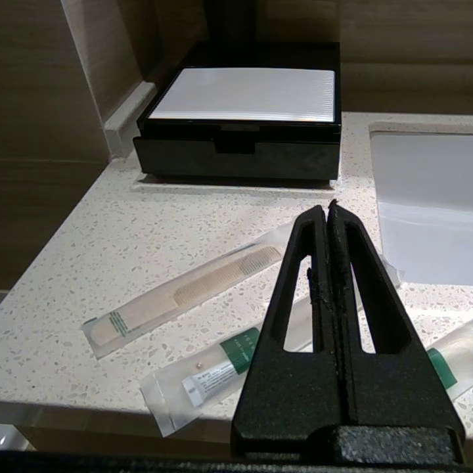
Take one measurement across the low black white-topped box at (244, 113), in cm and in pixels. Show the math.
Actual size ≈ 20.9 cm
Edge pixels: (142, 113), (339, 113)
Apparent size = 339 − 142 = 197 px
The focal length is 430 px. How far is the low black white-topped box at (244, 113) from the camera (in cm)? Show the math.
Distance = focal length × actual size / apparent size = 430 × 20.9 / 197 = 45.6 cm
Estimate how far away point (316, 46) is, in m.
0.622
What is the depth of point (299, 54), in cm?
59.5
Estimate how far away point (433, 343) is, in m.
0.311
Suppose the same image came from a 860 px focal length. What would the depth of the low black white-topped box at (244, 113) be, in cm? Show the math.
Distance = focal length × actual size / apparent size = 860 × 20.9 / 197 = 91.2 cm
